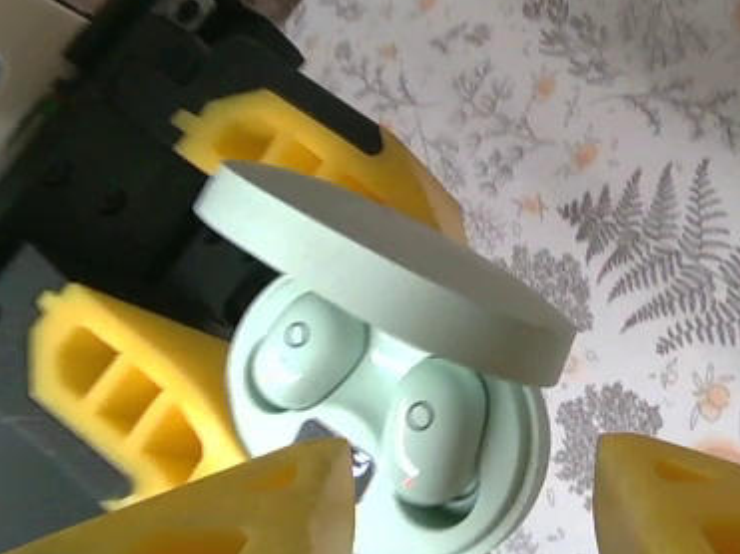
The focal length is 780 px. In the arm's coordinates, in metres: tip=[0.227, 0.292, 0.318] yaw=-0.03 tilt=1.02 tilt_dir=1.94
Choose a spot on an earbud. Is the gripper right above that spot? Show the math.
Earbud: at (433, 429)
Going straight down, the gripper lands at: (562, 483)
Error right in the picture ≈ -0.015 m
Error up in the picture ≈ 0.009 m
Picture right, in the arm's axes = (cos(yaw), sin(yaw)) = (cos(-0.03), sin(-0.03)) = (1.000, -0.030)
Picture up, in the arm's axes = (-sin(yaw), cos(yaw)) = (0.030, 1.000)
Move = error right * picture right + error up * picture up = -0.015 * (1.000, -0.030) + 0.009 * (0.030, 1.000) = (-0.015, 0.009) m
Target = tip + move = (0.227, 0.292) + (-0.015, 0.009) = (0.212, 0.301) m
Length of the move = sqrt((-0.015)^2 + 0.009^2) = 0.017 m
Lined up (within 0.02 m)? 0.017 < 0.02, so yes
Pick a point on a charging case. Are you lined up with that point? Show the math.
Charging case: at (429, 299)
Going straight down, the gripper lands at: (562, 483)
Error right in the picture ≈ 0.002 m
Error up in the picture ≈ 0.018 m
Picture right, in the arm's axes = (cos(yaw), sin(yaw)) = (cos(-0.03), sin(-0.03)) = (1.000, -0.030)
Picture up, in the arm's axes = (-sin(yaw), cos(yaw)) = (0.030, 1.000)
Move = error right * picture right + error up * picture up = 0.002 * (1.000, -0.030) + 0.018 * (0.030, 1.000) = (0.003, 0.018) m
Target = tip + move = (0.227, 0.292) + (0.003, 0.018) = (0.230, 0.310) m
Length of the move = sqrt(0.003^2 + 0.018^2) = 0.018 m
Lined up (within 0.02 m)? 0.018 < 0.02, so yes
